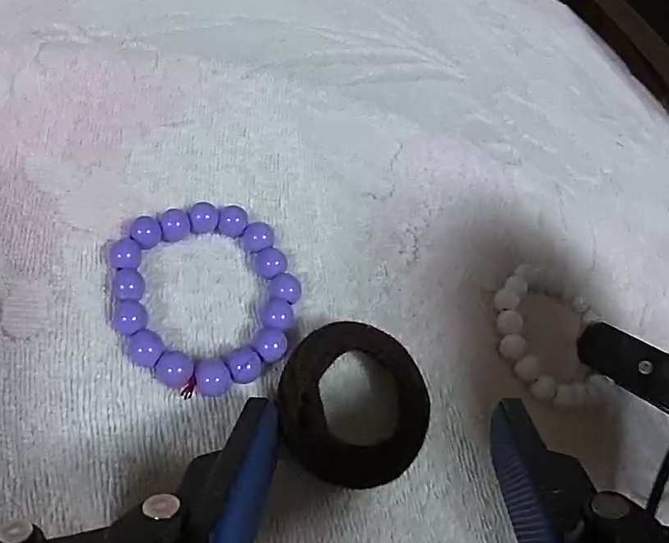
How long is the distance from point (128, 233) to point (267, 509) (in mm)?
86

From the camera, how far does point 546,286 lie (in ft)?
0.667

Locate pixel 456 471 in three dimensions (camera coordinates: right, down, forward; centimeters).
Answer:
(3.6, 6.1, 14.3)

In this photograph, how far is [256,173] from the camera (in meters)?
0.168

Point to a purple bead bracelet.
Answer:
(205, 296)

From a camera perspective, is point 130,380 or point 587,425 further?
point 587,425

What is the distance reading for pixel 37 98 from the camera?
145 millimetres

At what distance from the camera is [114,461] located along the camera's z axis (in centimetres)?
11.0

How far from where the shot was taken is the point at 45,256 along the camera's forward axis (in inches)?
5.07

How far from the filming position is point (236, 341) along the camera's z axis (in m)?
0.138

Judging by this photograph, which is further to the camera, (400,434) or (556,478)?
(400,434)

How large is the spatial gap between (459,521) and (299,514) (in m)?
0.050

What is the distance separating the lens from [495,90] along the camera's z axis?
0.924ft

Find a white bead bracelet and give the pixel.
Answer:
[512, 341]

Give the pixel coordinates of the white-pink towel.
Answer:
(133,44)

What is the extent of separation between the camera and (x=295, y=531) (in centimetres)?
11.7

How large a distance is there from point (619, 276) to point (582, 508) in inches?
8.06

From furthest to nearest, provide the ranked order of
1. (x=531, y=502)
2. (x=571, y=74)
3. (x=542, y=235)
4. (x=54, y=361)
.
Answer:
(x=571, y=74) → (x=542, y=235) → (x=54, y=361) → (x=531, y=502)

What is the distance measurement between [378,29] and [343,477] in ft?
0.776

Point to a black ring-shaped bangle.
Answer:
(351,416)

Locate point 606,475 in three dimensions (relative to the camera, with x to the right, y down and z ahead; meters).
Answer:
(0.105, 0.080, 0.165)
